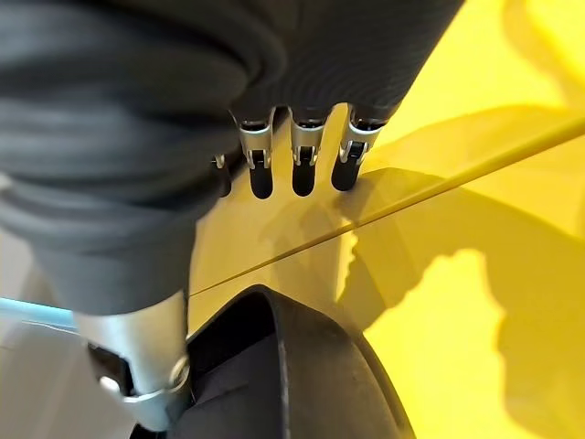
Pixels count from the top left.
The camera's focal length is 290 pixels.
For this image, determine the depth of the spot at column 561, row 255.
The spot at column 561, row 255 sits about 9.4 cm away.

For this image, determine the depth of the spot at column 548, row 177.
The spot at column 548, row 177 sits about 10.2 cm away.

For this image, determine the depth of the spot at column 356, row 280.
The spot at column 356, row 280 sits about 16.5 cm away.

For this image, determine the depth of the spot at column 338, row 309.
The spot at column 338, row 309 sits about 17.1 cm away.

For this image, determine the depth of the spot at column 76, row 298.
The spot at column 76, row 298 sits about 7.7 cm away.

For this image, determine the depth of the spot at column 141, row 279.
The spot at column 141, row 279 sits about 7.8 cm away.

